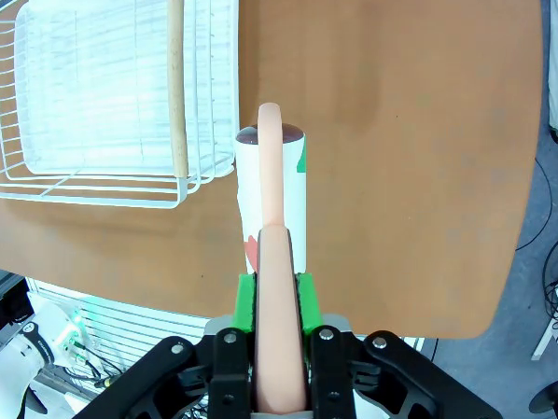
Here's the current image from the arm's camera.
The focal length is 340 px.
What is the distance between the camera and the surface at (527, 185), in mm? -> Around 365 mm
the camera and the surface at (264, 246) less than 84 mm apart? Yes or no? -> No
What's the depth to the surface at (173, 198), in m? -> Around 0.474 m
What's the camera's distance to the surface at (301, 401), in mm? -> Around 93 mm
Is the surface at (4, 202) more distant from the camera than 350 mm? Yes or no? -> Yes
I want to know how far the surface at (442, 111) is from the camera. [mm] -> Around 359 mm
